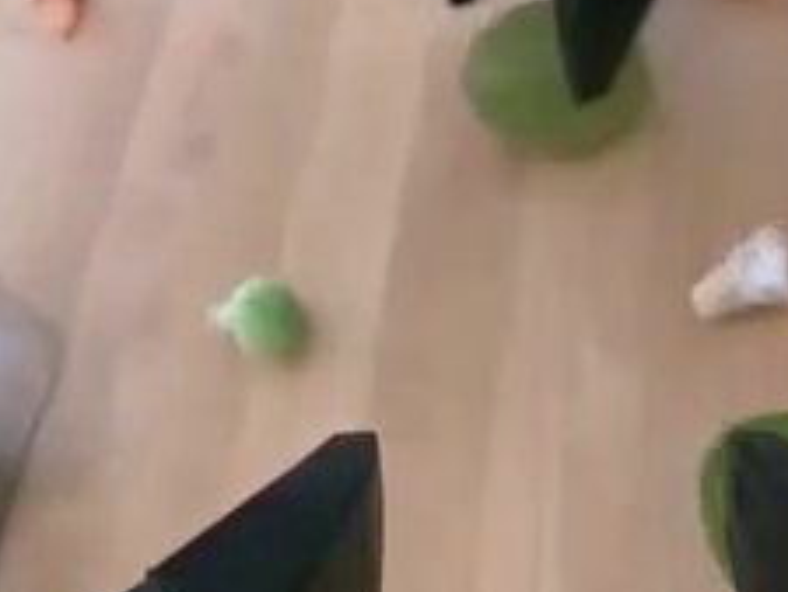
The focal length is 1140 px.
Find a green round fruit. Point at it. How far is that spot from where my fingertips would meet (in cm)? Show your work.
Where the fingertips would meet: pixel (555, 504), depth ~ 11.0 cm
Green round fruit: pixel (530, 113), depth ~ 37.1 cm
Ahead = object depth - fingertip depth = 37.1 - 11.0 = 26.1 cm
Right of the fingertips ~ 1.6 cm
Down from the fingertips ~ -8.2 cm
Straight-line distance = sqrt(ahead**2 + right**2 + down**2) = sqrt(26.1**2 + 1.6**2 + (-8.2)**2) = 27.4 cm
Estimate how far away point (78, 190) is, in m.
0.49
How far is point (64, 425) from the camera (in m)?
0.43
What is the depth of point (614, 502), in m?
0.32
